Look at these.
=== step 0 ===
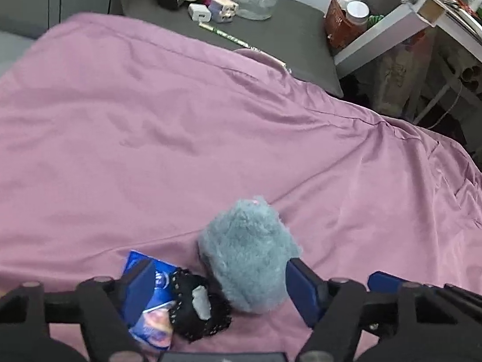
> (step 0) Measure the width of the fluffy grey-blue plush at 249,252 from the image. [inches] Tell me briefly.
About 2.7 in, judging by the image.
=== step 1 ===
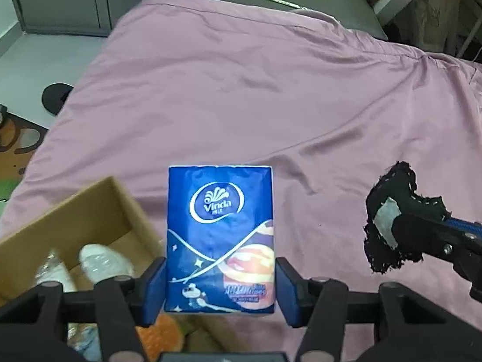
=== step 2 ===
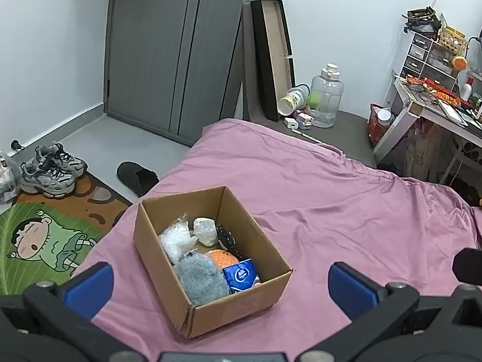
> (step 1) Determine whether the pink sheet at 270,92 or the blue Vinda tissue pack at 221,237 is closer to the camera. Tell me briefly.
Going with the blue Vinda tissue pack.
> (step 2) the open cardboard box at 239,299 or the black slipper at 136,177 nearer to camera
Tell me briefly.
Looks like the open cardboard box.
